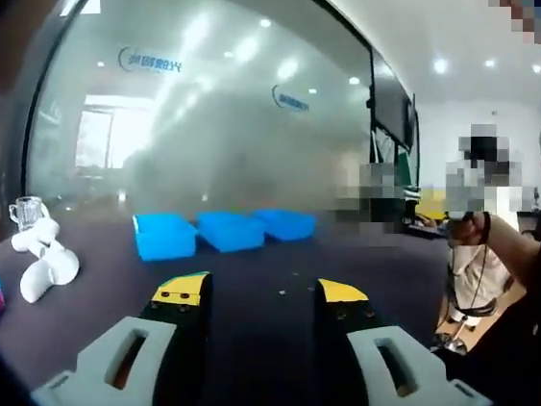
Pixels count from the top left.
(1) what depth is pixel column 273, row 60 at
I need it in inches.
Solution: Close to 30.3 inches.
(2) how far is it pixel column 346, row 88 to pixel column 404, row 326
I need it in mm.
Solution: roughly 1411 millimeters
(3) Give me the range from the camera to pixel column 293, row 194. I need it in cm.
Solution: The depth is 97.5 centimeters.
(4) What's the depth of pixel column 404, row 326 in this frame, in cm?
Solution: I'd estimate 17.5 centimeters.
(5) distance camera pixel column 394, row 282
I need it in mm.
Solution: Pixel column 394, row 282 sits about 293 millimeters away.
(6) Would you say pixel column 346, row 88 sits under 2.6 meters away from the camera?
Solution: Yes
